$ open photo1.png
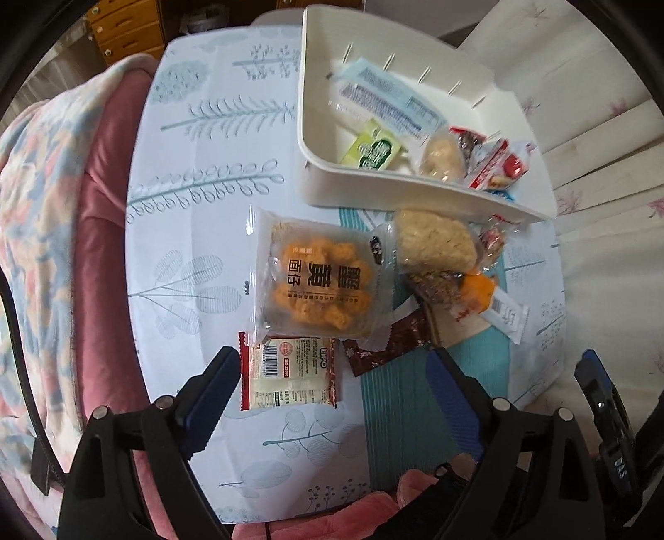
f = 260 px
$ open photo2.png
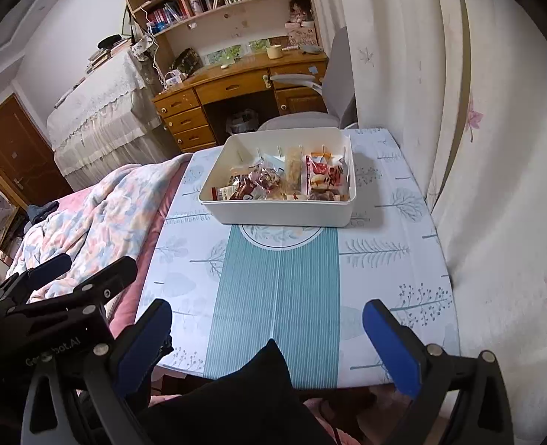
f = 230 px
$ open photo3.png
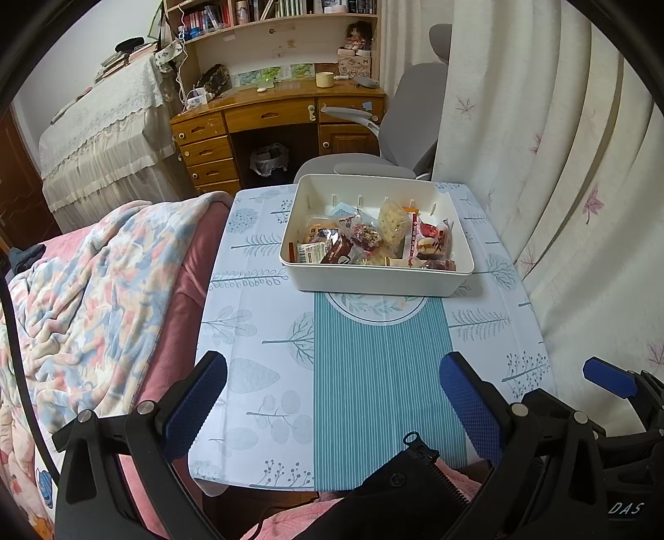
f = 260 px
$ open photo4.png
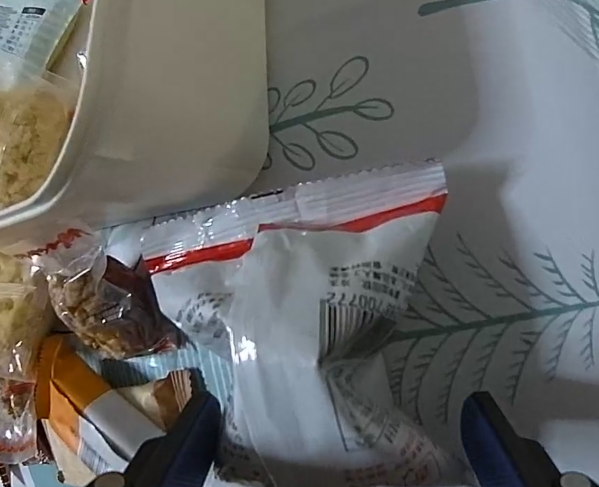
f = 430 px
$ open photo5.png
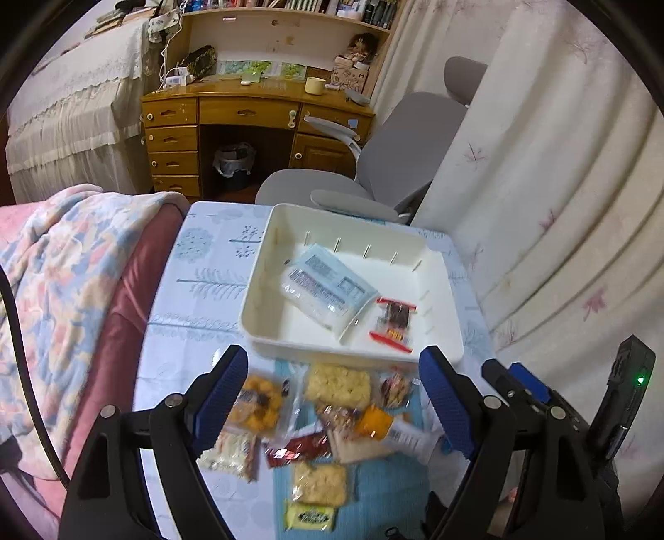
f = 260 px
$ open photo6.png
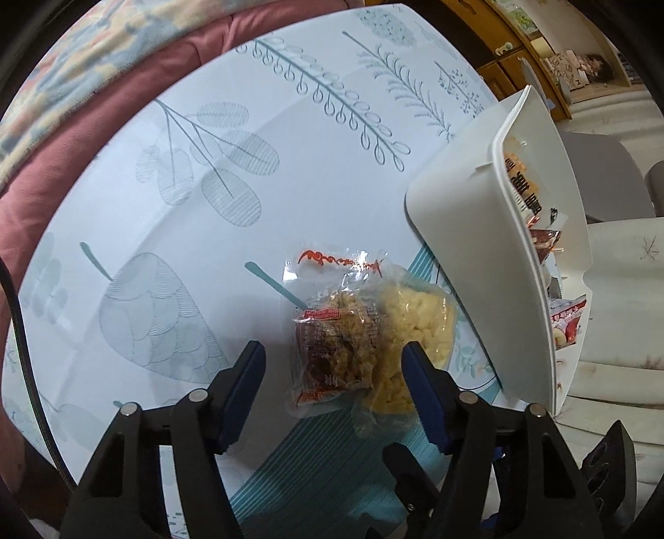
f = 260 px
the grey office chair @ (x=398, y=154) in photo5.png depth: 0.750m
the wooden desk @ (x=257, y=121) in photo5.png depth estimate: 0.997m
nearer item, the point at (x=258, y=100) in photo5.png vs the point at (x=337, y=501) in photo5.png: The point at (x=337, y=501) in photo5.png
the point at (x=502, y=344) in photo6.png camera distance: 0.186m
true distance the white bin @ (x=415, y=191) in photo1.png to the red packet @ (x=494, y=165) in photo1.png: 0.140m
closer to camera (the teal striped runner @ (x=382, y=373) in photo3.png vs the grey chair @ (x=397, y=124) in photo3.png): The teal striped runner
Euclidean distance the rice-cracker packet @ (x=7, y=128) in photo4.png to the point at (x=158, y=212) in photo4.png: 0.108m
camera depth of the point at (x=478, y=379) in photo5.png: 0.413m
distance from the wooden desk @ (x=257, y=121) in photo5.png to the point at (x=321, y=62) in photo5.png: 0.650m
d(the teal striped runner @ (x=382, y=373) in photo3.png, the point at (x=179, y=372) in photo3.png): 0.509m
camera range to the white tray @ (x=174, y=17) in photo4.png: 0.092m
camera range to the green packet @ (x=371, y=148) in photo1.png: 0.221m
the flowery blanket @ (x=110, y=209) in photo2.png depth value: 0.882m
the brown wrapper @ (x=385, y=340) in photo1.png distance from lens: 0.206m
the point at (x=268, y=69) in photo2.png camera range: 1.123m
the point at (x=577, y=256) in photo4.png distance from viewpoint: 0.111m
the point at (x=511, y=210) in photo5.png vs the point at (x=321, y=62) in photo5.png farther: The point at (x=321, y=62) in photo5.png
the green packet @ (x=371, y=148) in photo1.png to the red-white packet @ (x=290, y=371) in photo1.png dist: 0.216m
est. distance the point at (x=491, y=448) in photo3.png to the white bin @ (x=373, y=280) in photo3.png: 0.349m
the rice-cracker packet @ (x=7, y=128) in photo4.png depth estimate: 0.167m
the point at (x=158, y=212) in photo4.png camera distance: 0.144m
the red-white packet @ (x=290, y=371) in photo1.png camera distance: 0.202m
